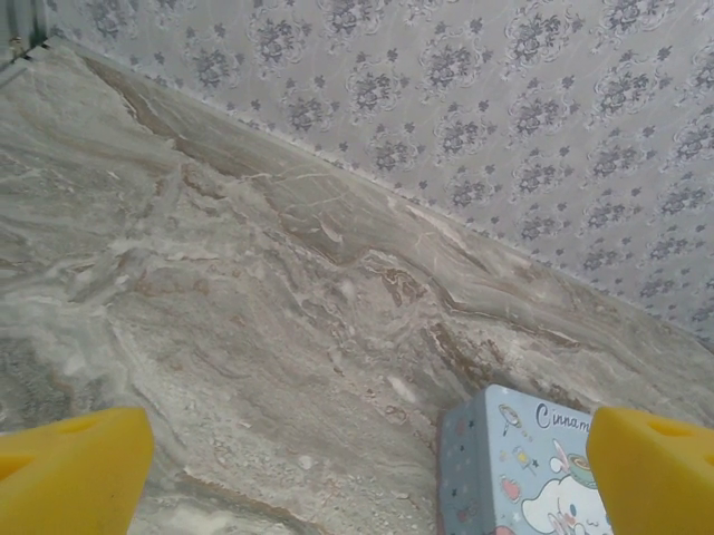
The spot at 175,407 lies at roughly thirty-one centimetres from the camera.
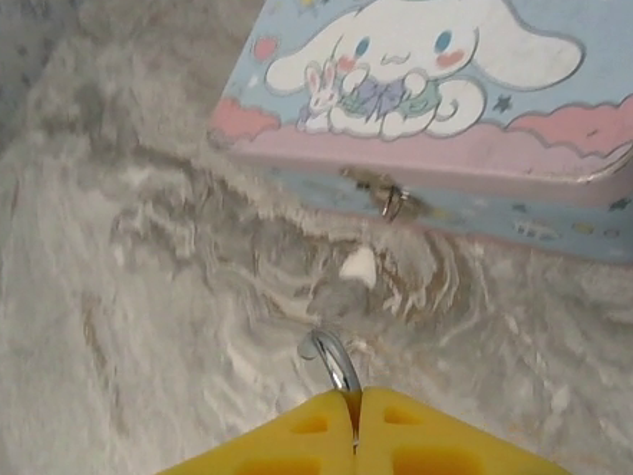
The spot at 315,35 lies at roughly twenty-two centimetres from the camera.
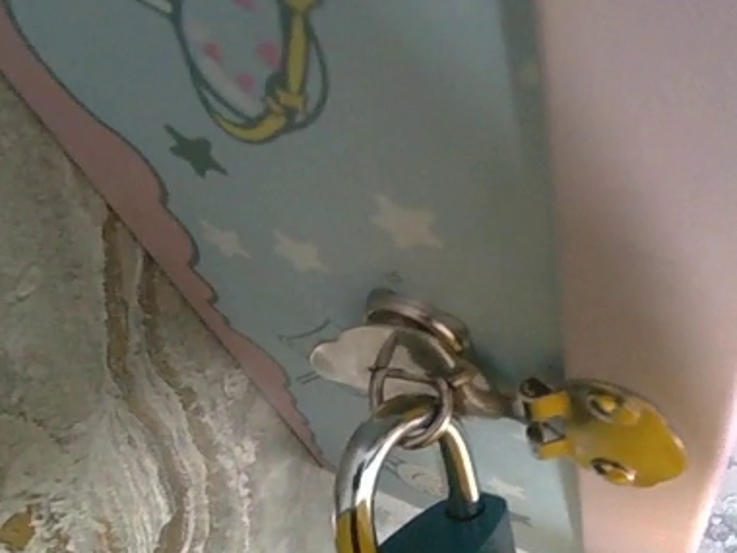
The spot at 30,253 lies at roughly nine centimetres from the camera.
